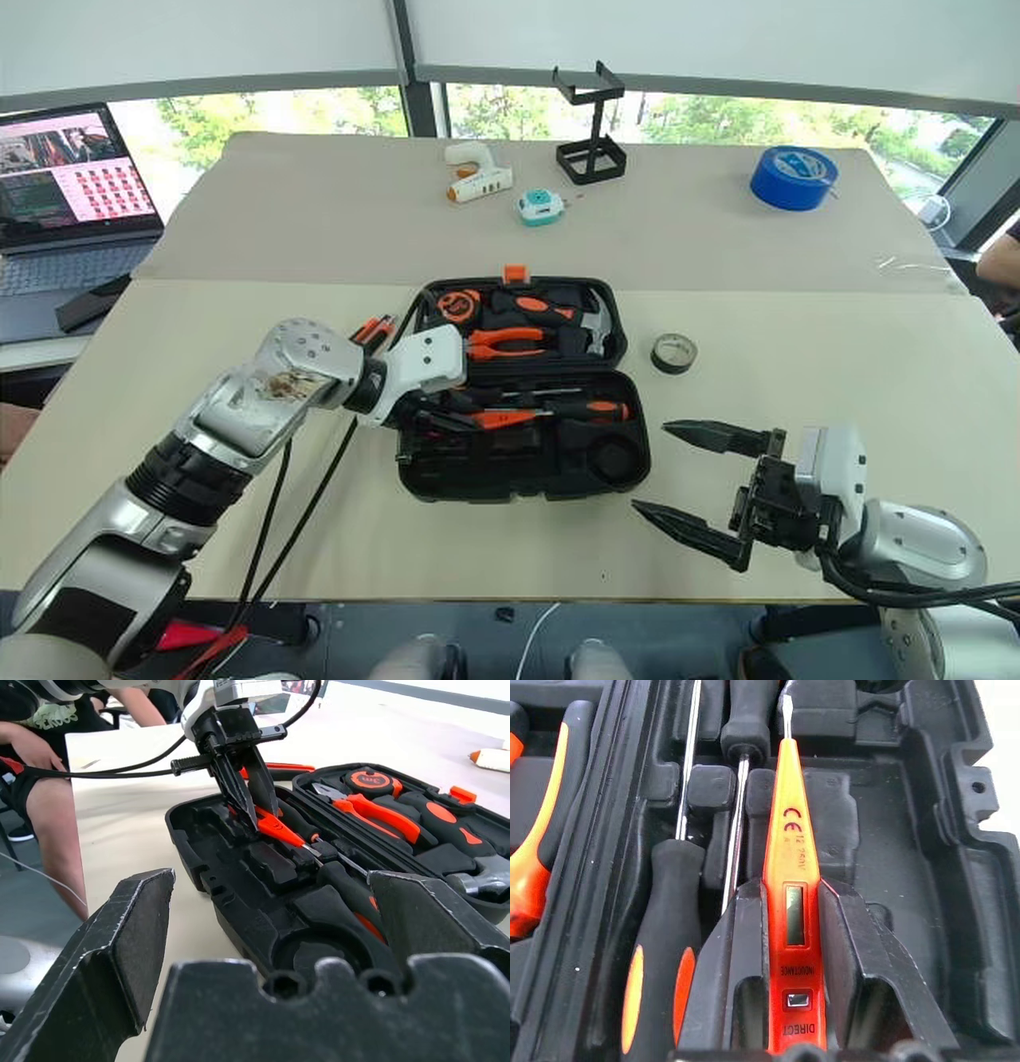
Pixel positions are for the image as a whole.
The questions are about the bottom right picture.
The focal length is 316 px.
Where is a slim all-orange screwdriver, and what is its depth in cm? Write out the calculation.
Pixel: (794, 895)
Opposite edges: (763, 874), (819, 873)
Apparent size = sqrt((819 - 763)^2 + (874 - 873)^2) = 56 px
True size: about 1.7 cm
Distance from the camera = focal length * true size / apparent size = 316 * 1.7 / 56 = 9.6 cm
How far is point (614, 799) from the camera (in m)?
0.12
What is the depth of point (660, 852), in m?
0.11
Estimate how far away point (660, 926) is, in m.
0.10
